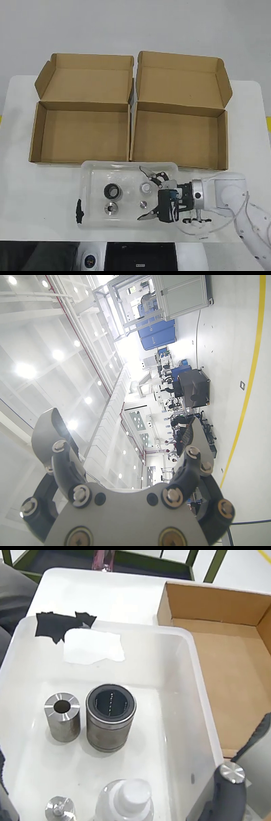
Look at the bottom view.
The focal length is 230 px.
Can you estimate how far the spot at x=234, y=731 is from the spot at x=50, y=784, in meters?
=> Around 0.25 meters, point to point.
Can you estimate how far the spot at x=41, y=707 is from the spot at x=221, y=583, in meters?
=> Around 2.25 meters, point to point.
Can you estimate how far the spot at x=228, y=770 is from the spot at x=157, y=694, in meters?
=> Around 0.25 meters, point to point.
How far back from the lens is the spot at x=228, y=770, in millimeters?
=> 85 millimeters or so.
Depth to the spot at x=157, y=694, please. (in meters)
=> Roughly 0.34 meters.
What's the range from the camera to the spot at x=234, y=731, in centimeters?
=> Looks like 31 centimeters.
